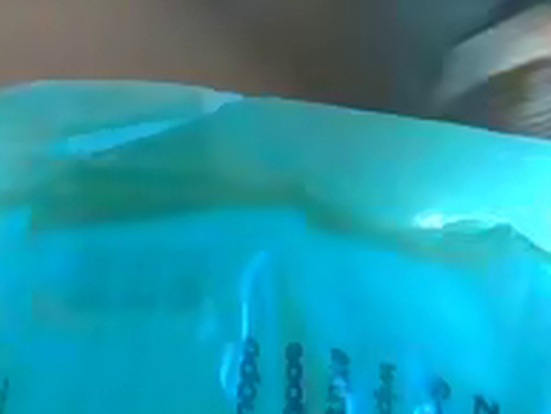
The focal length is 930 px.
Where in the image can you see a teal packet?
(272,358)

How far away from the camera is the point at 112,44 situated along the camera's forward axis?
51.5 centimetres

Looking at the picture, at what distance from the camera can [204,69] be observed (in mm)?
509

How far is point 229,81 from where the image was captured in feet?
1.659

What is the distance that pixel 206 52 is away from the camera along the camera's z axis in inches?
20.14

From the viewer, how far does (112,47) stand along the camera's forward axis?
51.4cm
